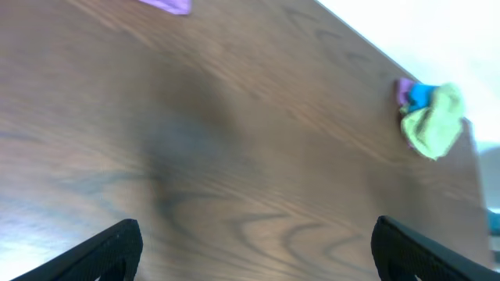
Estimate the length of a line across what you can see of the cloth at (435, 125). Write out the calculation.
Actual span ≈ 16.7 cm
Edges: (413, 145), (463, 101)
Span in the image = sqrt((463 - 413)^2 + (145 - 101)^2) = 67 px
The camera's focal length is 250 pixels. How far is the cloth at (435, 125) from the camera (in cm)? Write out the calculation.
Depth = focal length * actual span / span in the image = 250 * 16.7 / 67 = 62.3 cm
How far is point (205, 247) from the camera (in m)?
0.352
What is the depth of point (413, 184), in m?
0.655
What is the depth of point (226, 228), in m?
0.374
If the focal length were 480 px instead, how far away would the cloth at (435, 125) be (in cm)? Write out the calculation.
Depth = focal length * actual span / span in the image = 480 * 16.7 / 67 = 119.6 cm
